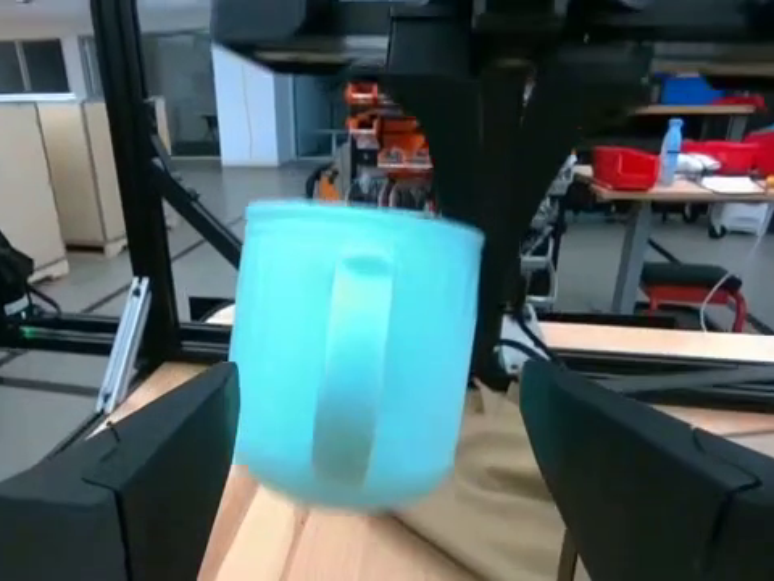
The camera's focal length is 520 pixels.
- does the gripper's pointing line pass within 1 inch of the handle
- Yes
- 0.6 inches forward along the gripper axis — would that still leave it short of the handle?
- Yes
